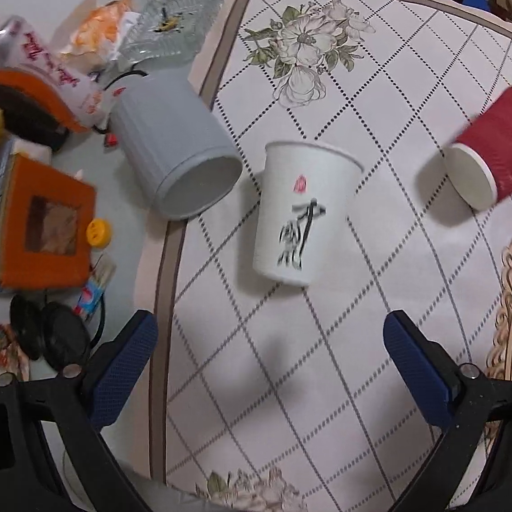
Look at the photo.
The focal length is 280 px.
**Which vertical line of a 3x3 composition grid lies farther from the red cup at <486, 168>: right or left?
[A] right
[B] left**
B

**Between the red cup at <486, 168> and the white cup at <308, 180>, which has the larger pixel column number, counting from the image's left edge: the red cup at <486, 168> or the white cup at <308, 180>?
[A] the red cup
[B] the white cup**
A

